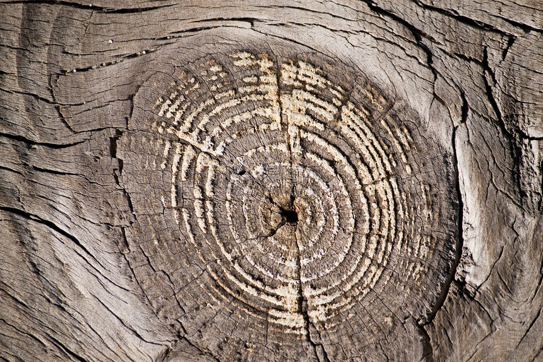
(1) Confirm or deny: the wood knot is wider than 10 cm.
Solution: nope
